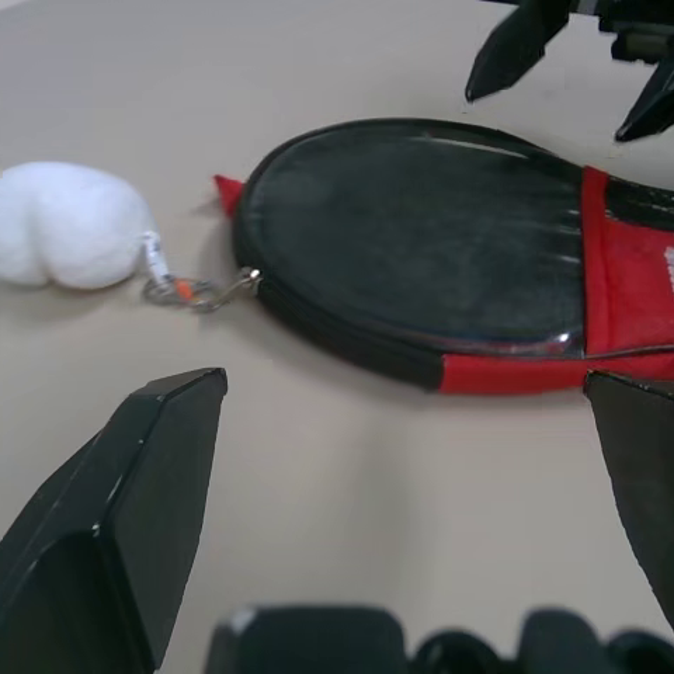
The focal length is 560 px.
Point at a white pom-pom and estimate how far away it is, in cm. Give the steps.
Location: (63, 223)
Opposite edges: (61, 284), (68, 165)
Size in pixels = √((68 − 61)² + (284 − 165)²) = 119 px
Physical size ≈ 4.5 cm
Distance from the camera = focal length × physical size / size in pixels = 560 × 4.5 / 119 = 21.2 cm
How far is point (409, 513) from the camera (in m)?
0.17
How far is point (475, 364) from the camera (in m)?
0.20
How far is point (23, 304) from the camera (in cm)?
22.8
